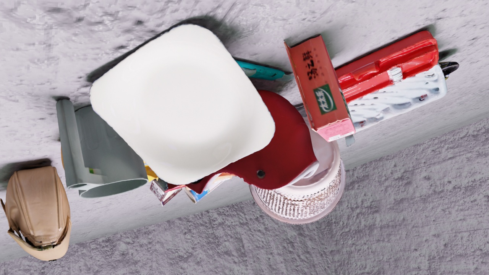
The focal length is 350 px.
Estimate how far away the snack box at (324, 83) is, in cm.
45.0
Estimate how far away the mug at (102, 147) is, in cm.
43.3
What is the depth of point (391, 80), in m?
0.556
